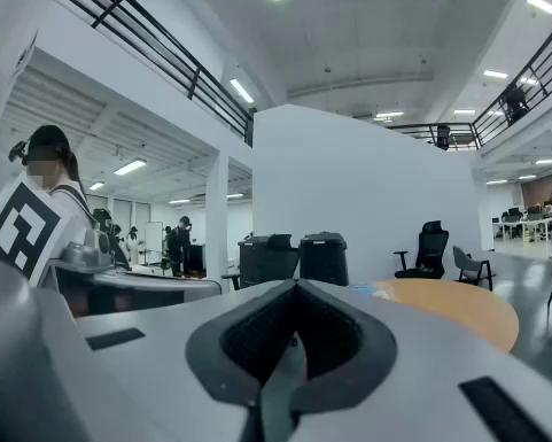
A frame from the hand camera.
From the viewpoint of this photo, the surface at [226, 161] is 2472 mm away.
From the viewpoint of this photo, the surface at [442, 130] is 2799 mm away.
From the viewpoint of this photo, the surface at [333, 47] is 2974 mm away.
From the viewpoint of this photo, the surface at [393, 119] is 5109 mm away.
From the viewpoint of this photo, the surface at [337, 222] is 2460 mm away.
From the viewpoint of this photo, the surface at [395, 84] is 3629 mm away.
